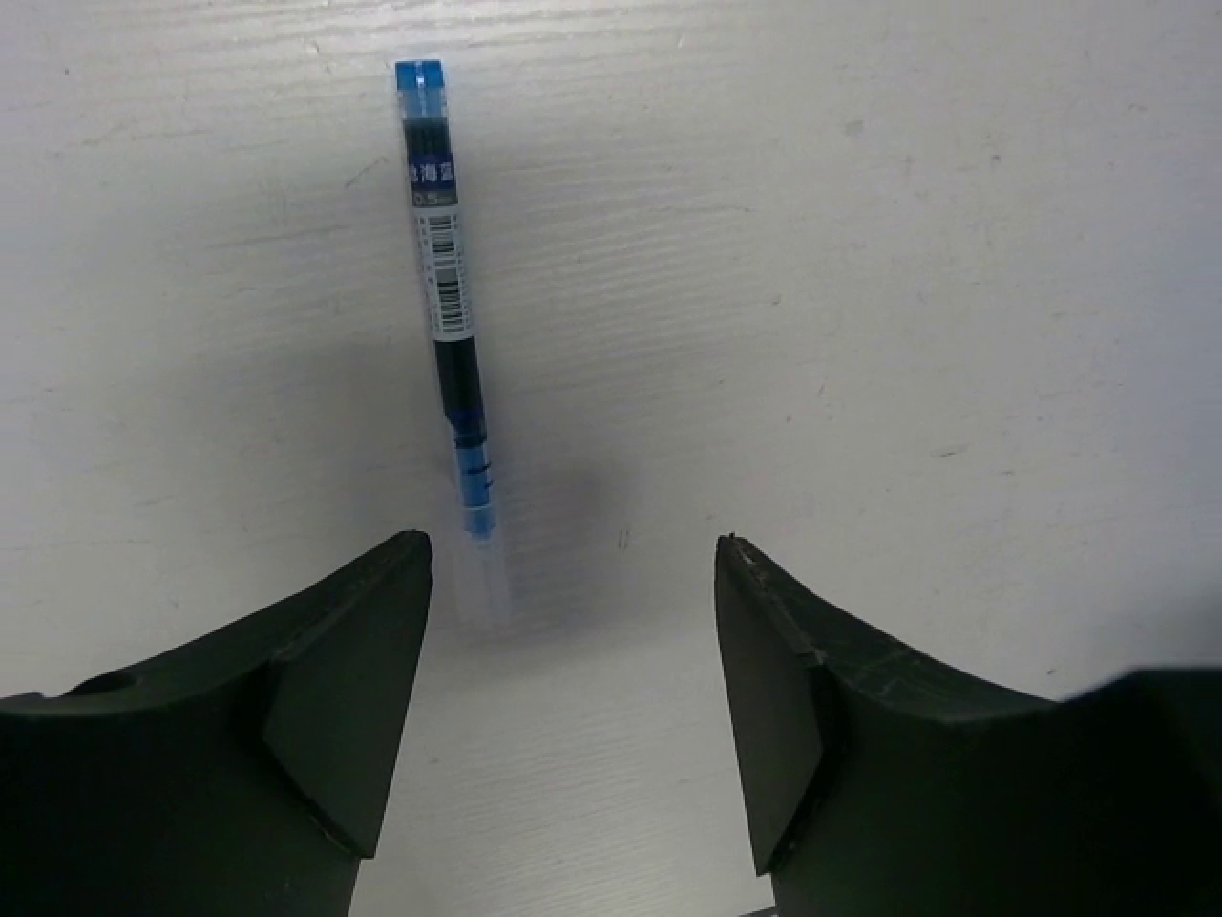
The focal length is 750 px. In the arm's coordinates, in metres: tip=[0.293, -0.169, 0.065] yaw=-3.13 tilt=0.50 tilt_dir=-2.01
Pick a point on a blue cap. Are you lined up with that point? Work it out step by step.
Blue cap: pixel (421, 77)
Spot straight below the gripper: (529, 442)
Error right in the picture ≈ -0.020 m
Error up in the picture ≈ 0.085 m
Picture right, in the arm's axes = (cos(yaw), sin(yaw)) = (cos(-3.13), sin(-3.13)) = (-1.000, -0.012)
Picture up, in the arm's axes = (-sin(yaw), cos(yaw)) = (0.012, -1.000)
Move = error right * picture right + error up * picture up = -0.020 * (-1.000, -0.012) + 0.085 * (0.012, -1.000) = (0.021, -0.085) m
Goal = tip + move = (0.293, -0.169) + (0.021, -0.085) = (0.314, -0.254) m
Distance to move = sqrt(0.021^2 + (-0.085)^2) = 0.088 m
Lined up (within 0.02 m)? 0.088 >= 0.02, so no
